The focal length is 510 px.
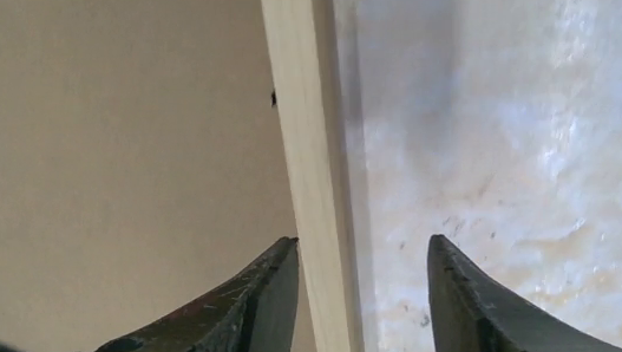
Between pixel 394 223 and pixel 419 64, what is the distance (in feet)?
0.214

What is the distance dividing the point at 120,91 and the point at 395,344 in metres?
0.157

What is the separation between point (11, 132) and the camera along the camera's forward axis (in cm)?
21.5

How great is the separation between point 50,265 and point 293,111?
155 mm

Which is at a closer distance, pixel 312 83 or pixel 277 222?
pixel 312 83

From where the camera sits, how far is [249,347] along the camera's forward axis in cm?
8.3

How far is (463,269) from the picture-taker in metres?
0.110

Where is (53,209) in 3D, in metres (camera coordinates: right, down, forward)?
(-0.109, 0.014, 0.232)

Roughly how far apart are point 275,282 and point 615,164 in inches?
5.04

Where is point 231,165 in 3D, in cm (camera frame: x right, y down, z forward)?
(-3.0, -0.4, 20.1)

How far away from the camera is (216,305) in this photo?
94mm

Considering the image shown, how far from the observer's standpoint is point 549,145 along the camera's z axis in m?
0.167

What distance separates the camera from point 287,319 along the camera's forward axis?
12.1 cm

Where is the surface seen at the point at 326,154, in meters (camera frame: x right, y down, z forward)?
(0.006, -0.007, 0.172)

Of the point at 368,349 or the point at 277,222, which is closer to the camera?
the point at 277,222

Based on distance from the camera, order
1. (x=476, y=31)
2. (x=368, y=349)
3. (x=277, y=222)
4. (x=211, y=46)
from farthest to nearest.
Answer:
(x=368, y=349) → (x=277, y=222) → (x=211, y=46) → (x=476, y=31)

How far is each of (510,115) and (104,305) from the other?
20.6cm

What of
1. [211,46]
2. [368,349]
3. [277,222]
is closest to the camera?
[211,46]

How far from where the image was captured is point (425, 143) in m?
0.177

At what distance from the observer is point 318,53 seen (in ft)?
0.514

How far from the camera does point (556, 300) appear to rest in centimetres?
19.9

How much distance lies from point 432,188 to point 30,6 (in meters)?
0.153
